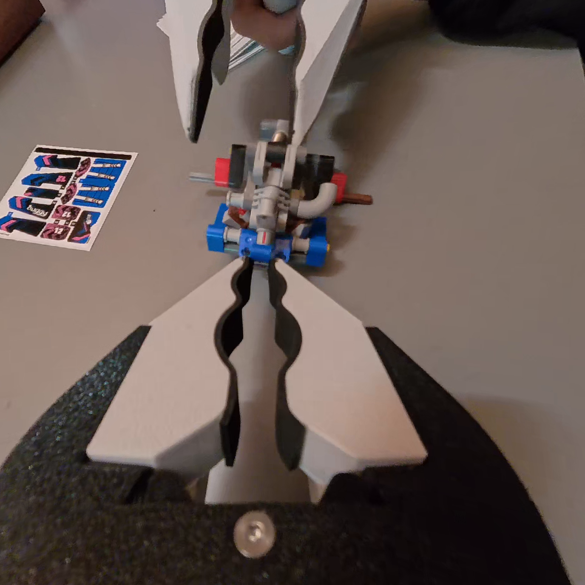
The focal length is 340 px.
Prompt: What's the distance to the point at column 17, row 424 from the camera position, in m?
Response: 0.154 metres

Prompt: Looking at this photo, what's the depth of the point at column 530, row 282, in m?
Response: 0.174 metres

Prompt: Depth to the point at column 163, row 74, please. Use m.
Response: 0.261 metres

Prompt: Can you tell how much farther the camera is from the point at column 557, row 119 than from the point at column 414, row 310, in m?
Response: 0.044 metres

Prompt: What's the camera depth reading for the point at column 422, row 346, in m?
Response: 0.163 metres

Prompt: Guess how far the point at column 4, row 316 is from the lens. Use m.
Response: 0.179 metres

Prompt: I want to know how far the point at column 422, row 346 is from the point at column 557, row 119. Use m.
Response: 0.161 metres

